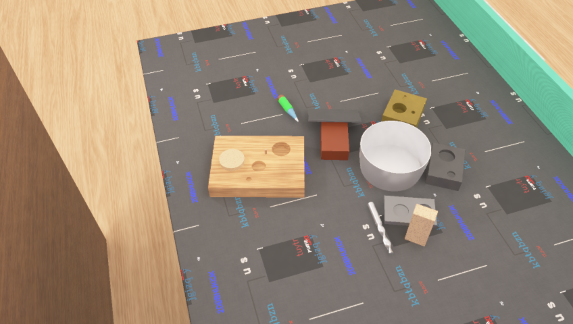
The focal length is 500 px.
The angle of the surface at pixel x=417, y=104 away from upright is 90°.
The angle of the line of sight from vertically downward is 40°.
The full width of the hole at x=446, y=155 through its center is 0.033 meters.
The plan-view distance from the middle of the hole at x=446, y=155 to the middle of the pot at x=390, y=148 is 0.111 meters.
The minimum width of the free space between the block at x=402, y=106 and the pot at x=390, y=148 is 0.032 meters.
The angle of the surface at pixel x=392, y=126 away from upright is 2°.
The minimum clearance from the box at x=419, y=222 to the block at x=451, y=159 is 0.120 meters.
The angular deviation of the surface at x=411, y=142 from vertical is 7°.
